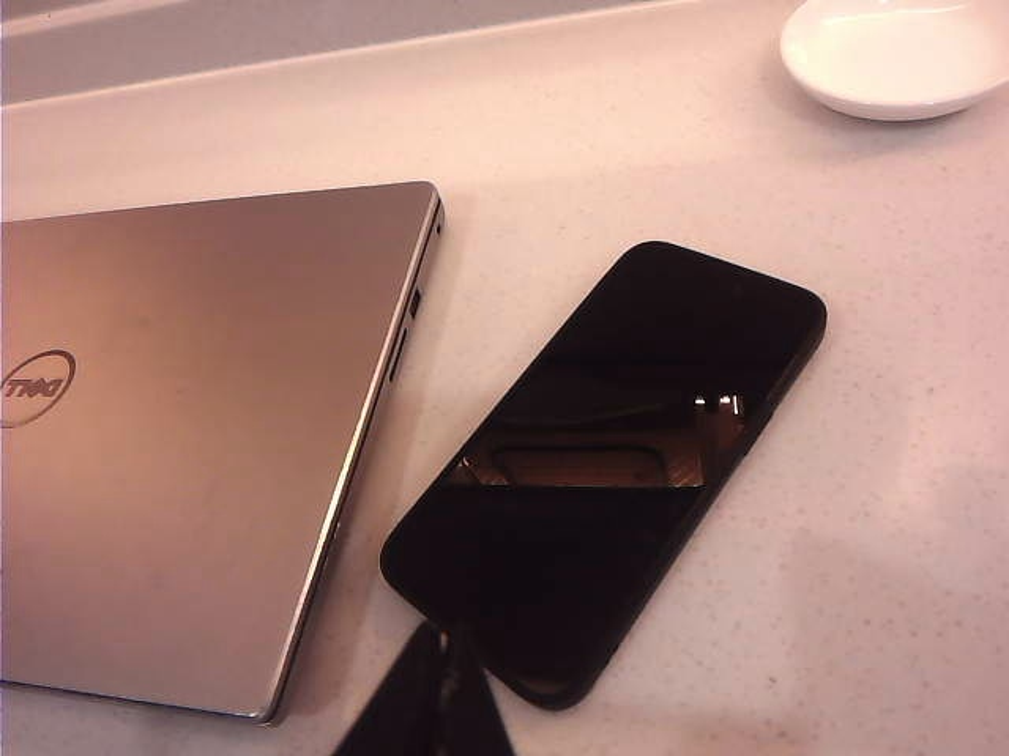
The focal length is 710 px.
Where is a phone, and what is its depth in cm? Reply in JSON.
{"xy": [552, 526], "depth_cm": 22.5}
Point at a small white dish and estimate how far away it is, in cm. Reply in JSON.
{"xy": [877, 59], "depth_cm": 32.4}
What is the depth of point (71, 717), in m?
0.24
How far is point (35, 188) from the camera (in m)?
0.46
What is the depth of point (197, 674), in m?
0.21
